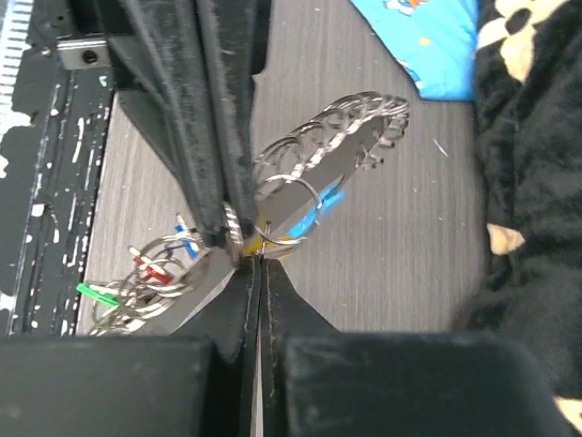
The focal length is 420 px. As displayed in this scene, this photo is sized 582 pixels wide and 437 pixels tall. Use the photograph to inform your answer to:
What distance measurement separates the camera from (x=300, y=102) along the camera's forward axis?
481 mm

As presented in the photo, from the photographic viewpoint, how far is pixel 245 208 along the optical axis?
0.115m

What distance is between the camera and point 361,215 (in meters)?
0.468

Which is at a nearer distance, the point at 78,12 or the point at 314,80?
the point at 78,12

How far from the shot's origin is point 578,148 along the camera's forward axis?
0.375 meters

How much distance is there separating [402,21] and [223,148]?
0.476m

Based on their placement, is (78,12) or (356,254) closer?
(78,12)

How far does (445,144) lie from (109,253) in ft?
1.290

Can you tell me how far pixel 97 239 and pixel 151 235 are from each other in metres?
0.054

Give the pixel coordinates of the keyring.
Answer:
(335, 139)

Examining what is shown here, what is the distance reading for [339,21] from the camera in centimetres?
50.6

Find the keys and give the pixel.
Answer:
[149, 272]

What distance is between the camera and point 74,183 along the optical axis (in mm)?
427

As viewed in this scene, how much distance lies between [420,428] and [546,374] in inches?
14.67

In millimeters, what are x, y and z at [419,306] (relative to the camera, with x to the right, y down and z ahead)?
(138, 95, 460)

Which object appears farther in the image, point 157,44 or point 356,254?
point 356,254

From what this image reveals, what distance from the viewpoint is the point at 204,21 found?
0.355 ft

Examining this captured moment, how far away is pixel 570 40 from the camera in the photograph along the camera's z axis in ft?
1.281

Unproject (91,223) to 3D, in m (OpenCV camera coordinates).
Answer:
(-0.207, 0.005, 0.425)
